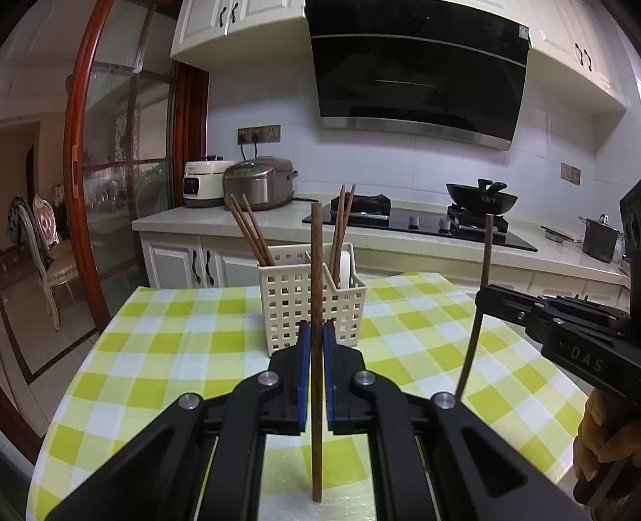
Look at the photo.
Guess how far the white perforated utensil basket at (x=295, y=302) is from the lens. In metres, please. Number only.
0.331

I'm checking: the white spoon at (x=344, y=266) further than 0.2 m from the camera?
Yep

From the camera, how far is the brown chopstick at (x=316, y=262)? In metres, please. Number only.
0.119

Can you tell how far the wok at (x=482, y=199) is from the camera? In metres, please. Number only.
0.734

So which is further, the yellow-green checked cloth at (x=192, y=346) or the kitchen counter at (x=276, y=226)?
kitchen counter

Find the distance between the white spoon at (x=344, y=266) and pixel (x=311, y=122). In metres, please. Number only.
1.038

Find the difference in distance from the camera, pixel (x=311, y=122) versus pixel (x=377, y=293). In metres, please. Number only.
0.590

Now find how far the wok at (x=482, y=199) is from the yellow-green checked cloth at (x=192, y=346). In metres, please. Number only.
0.914

